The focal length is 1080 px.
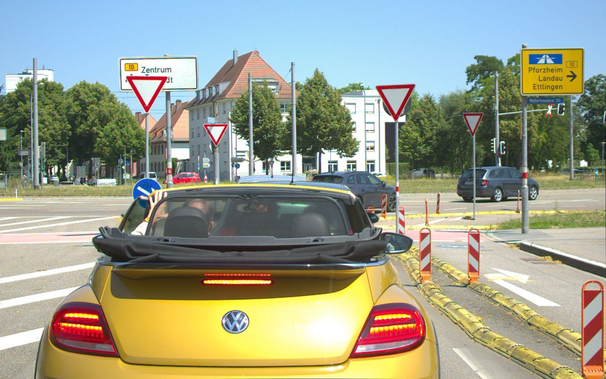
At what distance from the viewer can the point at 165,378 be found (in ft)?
14.1

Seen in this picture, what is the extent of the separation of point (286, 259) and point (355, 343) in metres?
0.58

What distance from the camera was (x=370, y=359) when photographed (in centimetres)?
451

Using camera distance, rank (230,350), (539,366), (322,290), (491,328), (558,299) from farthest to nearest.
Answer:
(558,299)
(491,328)
(539,366)
(322,290)
(230,350)

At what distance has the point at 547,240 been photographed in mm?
23529

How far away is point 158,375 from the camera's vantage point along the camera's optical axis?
171 inches

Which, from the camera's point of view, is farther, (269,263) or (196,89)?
(196,89)

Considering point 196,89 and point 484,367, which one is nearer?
point 484,367

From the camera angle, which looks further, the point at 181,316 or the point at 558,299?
the point at 558,299

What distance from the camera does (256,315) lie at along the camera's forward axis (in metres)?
4.50

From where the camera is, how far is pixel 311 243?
574 centimetres

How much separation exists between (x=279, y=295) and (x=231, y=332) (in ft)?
0.84

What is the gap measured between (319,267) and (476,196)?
132 ft

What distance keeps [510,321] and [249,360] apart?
731cm

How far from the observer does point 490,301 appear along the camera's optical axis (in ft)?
42.5

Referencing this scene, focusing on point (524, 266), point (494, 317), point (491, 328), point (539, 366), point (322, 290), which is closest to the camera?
point (322, 290)

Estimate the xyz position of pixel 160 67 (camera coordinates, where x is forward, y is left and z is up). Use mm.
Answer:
(25410, 3298, 2754)

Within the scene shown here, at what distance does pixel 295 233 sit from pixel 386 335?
4.08 feet

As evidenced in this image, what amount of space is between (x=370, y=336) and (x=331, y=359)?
11.3 inches

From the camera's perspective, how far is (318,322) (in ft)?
14.7

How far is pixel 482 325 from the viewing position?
10321 mm

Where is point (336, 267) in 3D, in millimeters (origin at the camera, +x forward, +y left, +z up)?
(4849, -161, -362)

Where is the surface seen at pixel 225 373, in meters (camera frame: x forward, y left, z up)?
(4.31, 0.30, -0.74)
